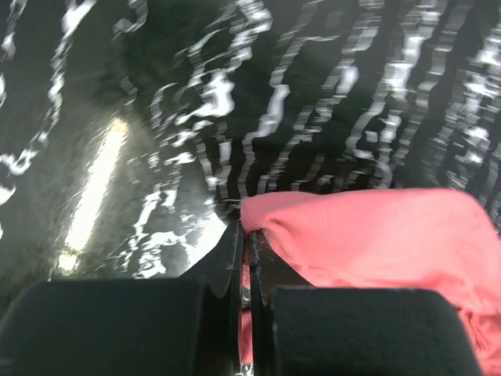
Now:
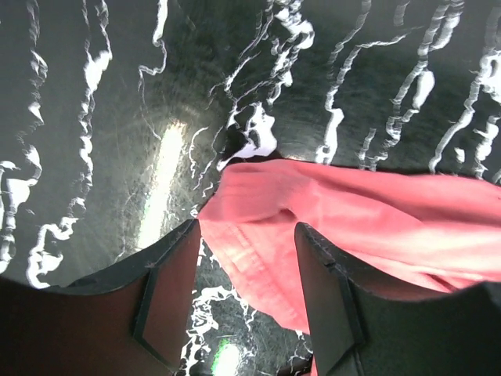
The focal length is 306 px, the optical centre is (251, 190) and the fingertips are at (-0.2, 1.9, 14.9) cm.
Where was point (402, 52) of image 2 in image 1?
[332, 48]
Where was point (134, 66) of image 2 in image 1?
[110, 24]
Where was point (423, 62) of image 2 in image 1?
[345, 59]
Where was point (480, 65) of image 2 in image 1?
[384, 69]
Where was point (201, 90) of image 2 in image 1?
[170, 51]
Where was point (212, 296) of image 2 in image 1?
[162, 241]
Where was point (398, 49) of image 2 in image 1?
[330, 46]
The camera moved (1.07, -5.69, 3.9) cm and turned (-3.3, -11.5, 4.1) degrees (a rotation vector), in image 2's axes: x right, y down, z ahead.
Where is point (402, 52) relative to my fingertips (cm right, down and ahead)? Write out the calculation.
In image 1: (332, 48)
Lens distortion: small
With the camera's turn undone = (332, 48) rotated by (3.3, 11.5, -4.1) degrees = (394, 6)
Shift in y = 6 - 52 = -46 px
Pixels from centre = 6 - 190 = -184 px
Depth = (focal length * move down - pixels from centre * move ahead) / shift = (306 * (-5.69) - (-184) * 3.9) / (-46) = (-1741.14 - (-717.6)) / (-46) = -1023.54 / (-46) = 22.3 cm
Right of the camera: about 11.2 cm
Down from the camera: about -10.2 cm
Offset = (right, down, depth) - fingertips = (11.2, -10.2, 22.3) - (-0.2, 1.9, 14.9) = (11.4, -12.1, 7.4) cm
Is that point where the fingertips would close? no
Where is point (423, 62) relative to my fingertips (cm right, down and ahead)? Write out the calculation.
In image 1: (345, 59)
Lens distortion: small
With the camera's turn undone = (345, 59) rotated by (3.3, 11.5, -4.1) degrees = (410, 15)
Shift in y = 15 - 62 = -47 px
Pixels from centre = 15 - 190 = -175 px
Depth = (focal length * move down - pixels from centre * move ahead) / shift = (306 * (-5.69) - (-175) * 3.9) / (-47) = (-1741.14 - (-682.5)) / (-47) = -1058.64 / (-47) = 22.5 cm
Right of the camera: about 12.7 cm
Down from the camera: about -9.6 cm
Offset = (right, down, depth) - fingertips = (12.7, -9.6, 22.5) - (-0.2, 1.9, 14.9) = (12.9, -11.5, 7.6) cm
Is that point where the fingertips would close? no
